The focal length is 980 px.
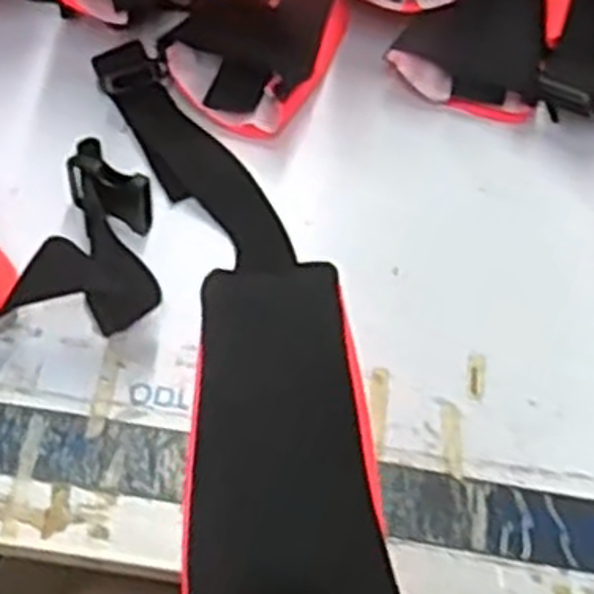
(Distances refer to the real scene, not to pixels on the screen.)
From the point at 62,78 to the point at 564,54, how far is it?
0.349 m

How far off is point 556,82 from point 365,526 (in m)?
0.324

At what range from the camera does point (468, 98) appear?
0.685 metres

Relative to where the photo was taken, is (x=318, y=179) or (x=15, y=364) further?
(x=318, y=179)

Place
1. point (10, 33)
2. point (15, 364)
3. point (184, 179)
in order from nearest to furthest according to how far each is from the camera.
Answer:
point (15, 364) < point (184, 179) < point (10, 33)

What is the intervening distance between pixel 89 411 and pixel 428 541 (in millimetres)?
192

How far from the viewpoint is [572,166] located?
0.673 metres

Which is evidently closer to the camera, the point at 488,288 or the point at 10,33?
the point at 488,288

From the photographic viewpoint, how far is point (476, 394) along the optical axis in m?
0.579

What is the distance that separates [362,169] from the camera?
2.177ft

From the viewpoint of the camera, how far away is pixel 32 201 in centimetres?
62.5

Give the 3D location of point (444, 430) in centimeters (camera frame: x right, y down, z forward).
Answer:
(8.0, 7.1, 56.3)

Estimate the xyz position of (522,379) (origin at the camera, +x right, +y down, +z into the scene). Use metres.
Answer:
(0.128, 0.046, 0.586)

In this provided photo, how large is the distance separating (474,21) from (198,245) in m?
0.253

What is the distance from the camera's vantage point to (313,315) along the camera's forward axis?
0.544m

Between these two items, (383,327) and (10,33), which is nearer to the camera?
(383,327)

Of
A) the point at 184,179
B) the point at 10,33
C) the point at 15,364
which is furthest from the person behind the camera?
the point at 10,33

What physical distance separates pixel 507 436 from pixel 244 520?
158 millimetres

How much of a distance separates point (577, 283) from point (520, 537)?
0.554ft

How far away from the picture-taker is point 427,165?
67.0 cm

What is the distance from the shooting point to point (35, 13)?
0.711m

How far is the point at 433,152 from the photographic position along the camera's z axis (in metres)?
0.675

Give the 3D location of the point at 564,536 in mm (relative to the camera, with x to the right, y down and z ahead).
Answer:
(136, 120, 537)
